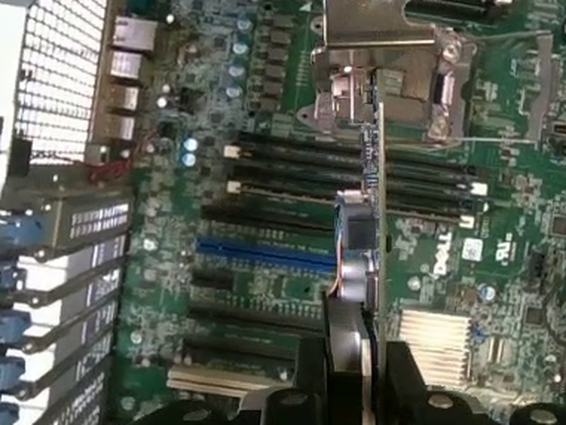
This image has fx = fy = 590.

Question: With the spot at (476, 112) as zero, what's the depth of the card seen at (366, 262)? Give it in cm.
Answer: -20.4

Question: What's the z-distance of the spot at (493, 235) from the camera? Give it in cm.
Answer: 35.4

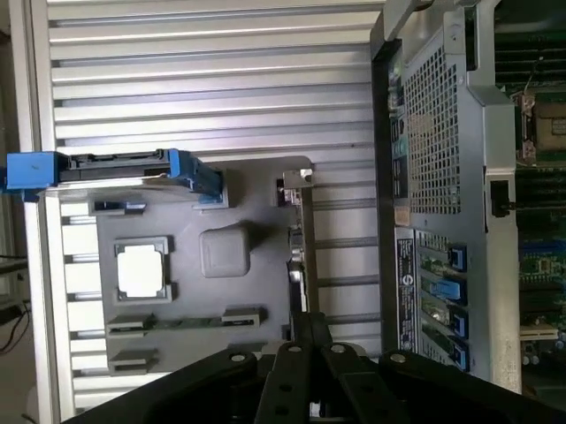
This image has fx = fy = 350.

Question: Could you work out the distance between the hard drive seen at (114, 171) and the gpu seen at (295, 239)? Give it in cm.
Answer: 14.3

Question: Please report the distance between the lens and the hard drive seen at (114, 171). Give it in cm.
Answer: 19.7

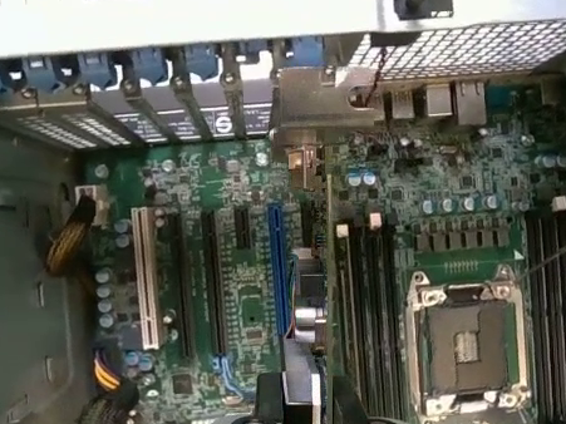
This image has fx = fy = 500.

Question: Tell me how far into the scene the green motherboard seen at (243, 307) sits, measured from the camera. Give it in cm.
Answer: 30.7

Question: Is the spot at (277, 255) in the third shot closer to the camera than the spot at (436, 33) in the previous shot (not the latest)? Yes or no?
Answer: No.

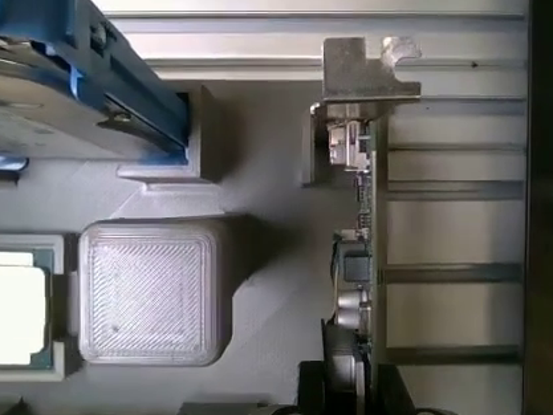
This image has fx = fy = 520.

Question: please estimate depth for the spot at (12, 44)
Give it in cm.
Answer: 10.0

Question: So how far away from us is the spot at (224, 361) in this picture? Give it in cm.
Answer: 24.2

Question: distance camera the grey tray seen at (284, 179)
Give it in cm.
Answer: 24.3

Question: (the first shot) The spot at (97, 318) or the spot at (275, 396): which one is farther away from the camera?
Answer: spot at (97, 318)

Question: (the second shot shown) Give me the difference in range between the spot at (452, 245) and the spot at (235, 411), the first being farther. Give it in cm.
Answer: 12.6

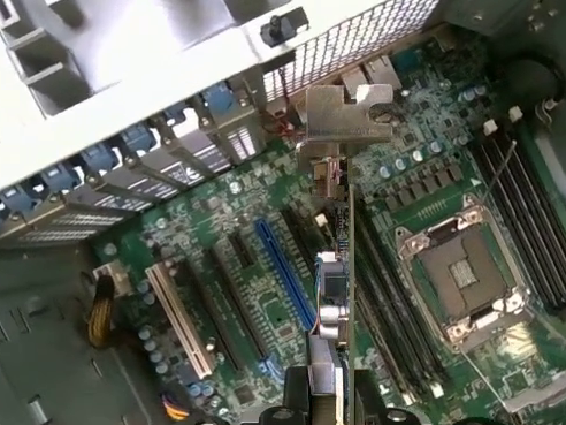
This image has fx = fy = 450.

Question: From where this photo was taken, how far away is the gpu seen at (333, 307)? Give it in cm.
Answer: 14.3

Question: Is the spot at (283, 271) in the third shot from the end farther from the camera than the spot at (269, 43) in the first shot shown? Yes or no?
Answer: No.

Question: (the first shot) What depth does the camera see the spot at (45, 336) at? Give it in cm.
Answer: 26.9

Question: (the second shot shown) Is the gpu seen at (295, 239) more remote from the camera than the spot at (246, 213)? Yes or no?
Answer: No.

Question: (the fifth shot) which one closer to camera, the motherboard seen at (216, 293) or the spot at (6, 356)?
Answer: spot at (6, 356)

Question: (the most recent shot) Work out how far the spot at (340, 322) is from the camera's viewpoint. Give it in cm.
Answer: 14.2

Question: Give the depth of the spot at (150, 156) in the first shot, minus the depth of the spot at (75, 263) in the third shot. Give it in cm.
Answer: 7.4

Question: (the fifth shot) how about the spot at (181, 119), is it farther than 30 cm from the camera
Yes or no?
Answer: No.

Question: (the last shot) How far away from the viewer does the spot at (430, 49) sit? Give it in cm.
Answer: 32.9

